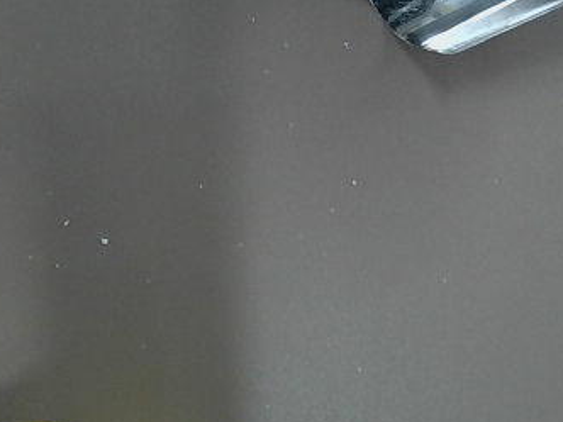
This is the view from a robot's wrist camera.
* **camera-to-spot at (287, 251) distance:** 0.363 m
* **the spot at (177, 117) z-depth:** 0.360 m
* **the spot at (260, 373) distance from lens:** 0.371 m
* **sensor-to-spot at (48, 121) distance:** 0.365 m
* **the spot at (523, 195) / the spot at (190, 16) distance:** 0.172 m
